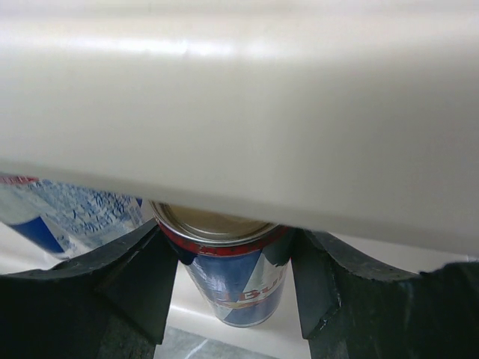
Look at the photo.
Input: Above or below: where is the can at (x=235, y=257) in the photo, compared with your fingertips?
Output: below
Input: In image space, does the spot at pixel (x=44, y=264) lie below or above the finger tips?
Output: below
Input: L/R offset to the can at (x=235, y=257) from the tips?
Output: 0.3 centimeters to the right
